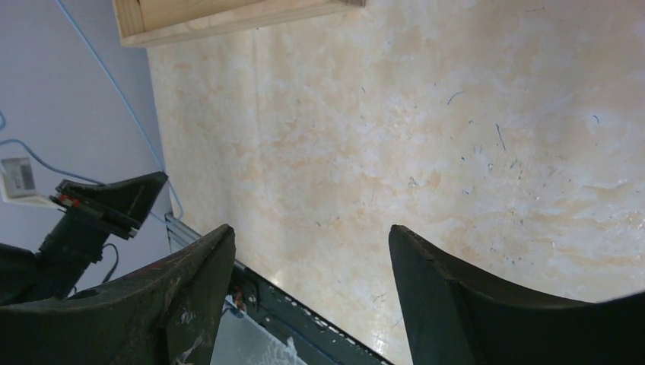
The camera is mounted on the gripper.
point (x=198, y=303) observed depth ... 4.1 inches
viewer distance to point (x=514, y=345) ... 2.3 inches
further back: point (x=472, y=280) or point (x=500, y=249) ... point (x=500, y=249)
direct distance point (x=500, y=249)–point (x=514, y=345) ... 11.5 inches
